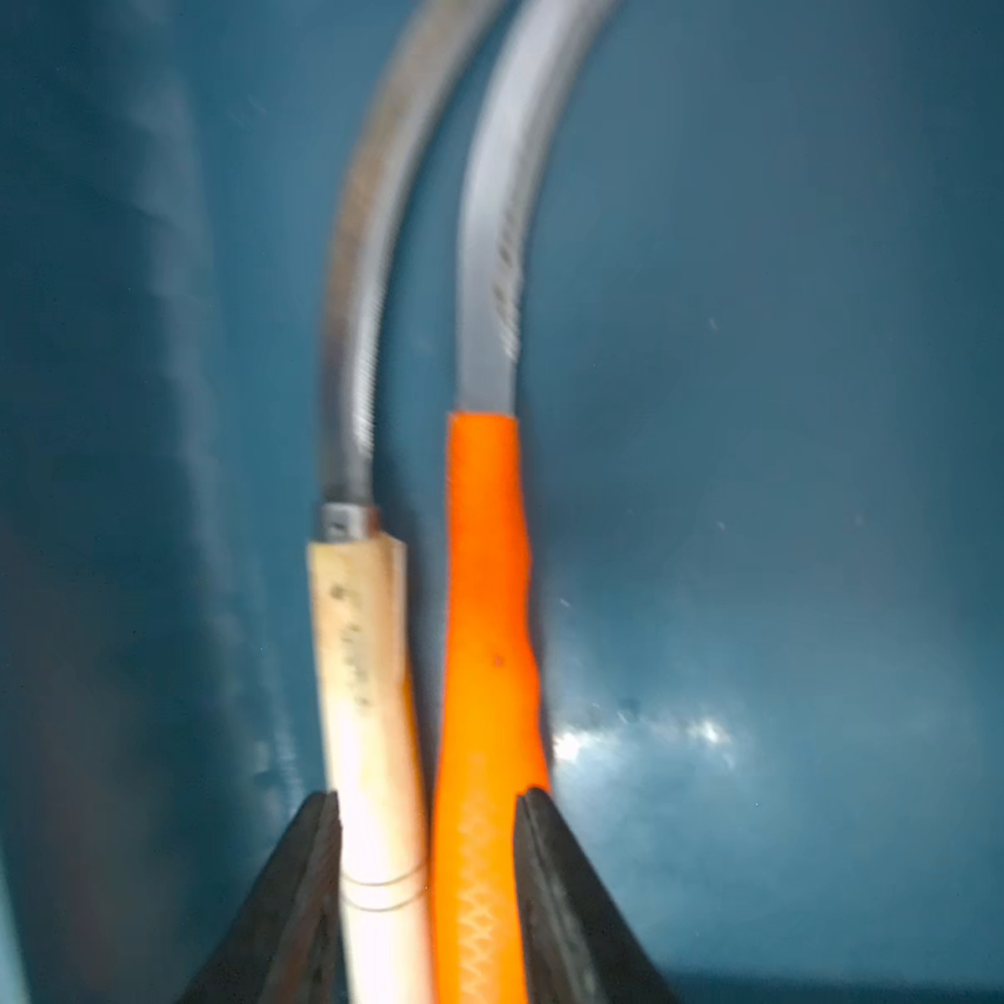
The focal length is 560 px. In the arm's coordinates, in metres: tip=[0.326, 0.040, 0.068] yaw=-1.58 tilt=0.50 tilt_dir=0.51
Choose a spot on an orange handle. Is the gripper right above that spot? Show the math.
Orange handle: pixel (494, 758)
Going straight down, the gripper lands at: (471, 731)
Gap right in the image ≈ 0.005 m
Gap up in the image ≈ -0.005 m
Image right, in the arm's axes = (cos(yaw), sin(yaw)) = (cos(-1.58), sin(-1.58)) = (-0.009, -1.000)
Image up, in the arm's axes = (-sin(yaw), cos(yaw)) = (1.000, -0.009)
Move = gap right * image right + gap up * image up = 0.005 * (-0.009, -1.000) + (-0.005) * (1.000, -0.009) = (-0.005, -0.005) m
Goal = tip + move = (0.326, 0.040) + (-0.005, -0.005) = (0.321, 0.035) m
Length of the move = sqrt((-0.005)^2 + (-0.005)^2) = 0.007 m
Lined up (within 0.02 m)? 0.007 < 0.02, so yes
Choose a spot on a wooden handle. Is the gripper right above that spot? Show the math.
Wooden handle: pixel (360, 570)
Going straight down, the gripper lands at: (471, 731)
Gap right in the image ≈ -0.027 m
Gap up in the image ≈ 0.035 m
Image right, in the arm's axes = (cos(yaw), sin(yaw)) = (cos(-1.58), sin(-1.58)) = (-0.009, -1.000)
Image up, in the arm's axes = (-sin(yaw), cos(yaw)) = (1.000, -0.009)
Move = gap right * image right + gap up * image up = -0.027 * (-0.009, -1.000) + 0.035 * (1.000, -0.009) = (0.035, 0.027) m
Goal = tip + move = (0.326, 0.040) + (0.035, 0.027) = (0.361, 0.067) m
Length of the move = sqrt(0.035^2 + 0.027^2) = 0.044 m
Lined up (within 0.02 m)? 0.044 >= 0.02, so no
